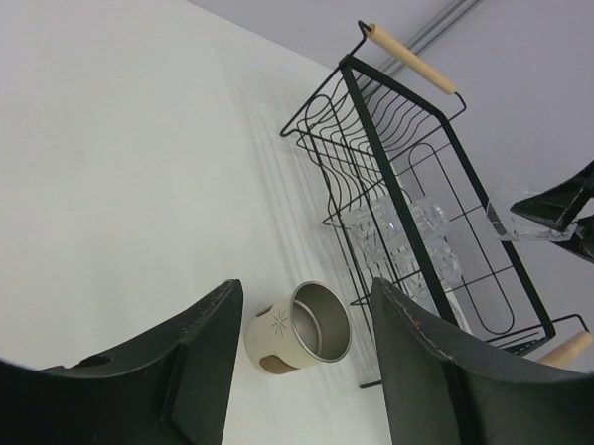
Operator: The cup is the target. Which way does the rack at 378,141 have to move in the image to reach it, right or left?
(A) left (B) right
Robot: (A) left
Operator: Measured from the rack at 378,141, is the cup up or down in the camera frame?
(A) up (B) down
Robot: (B) down
